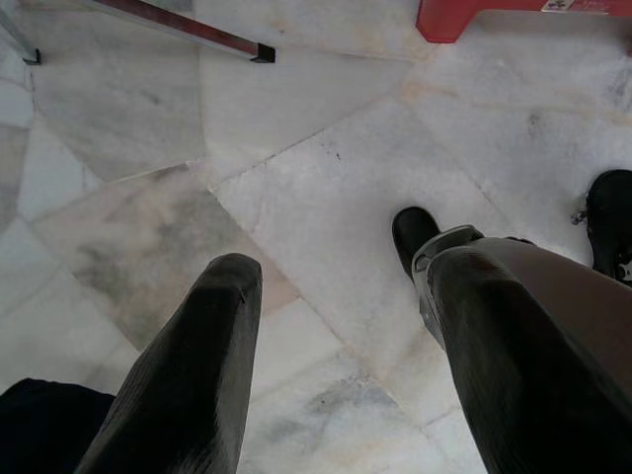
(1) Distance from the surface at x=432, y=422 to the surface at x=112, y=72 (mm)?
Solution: About 773 millimeters
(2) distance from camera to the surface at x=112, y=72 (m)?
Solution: About 0.645 meters
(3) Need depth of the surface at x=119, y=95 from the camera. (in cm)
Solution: About 64.8 centimeters
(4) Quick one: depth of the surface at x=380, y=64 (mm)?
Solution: About 594 millimeters
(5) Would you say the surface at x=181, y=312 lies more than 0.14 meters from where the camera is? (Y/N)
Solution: N
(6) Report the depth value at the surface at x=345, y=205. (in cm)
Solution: About 62.4 centimeters
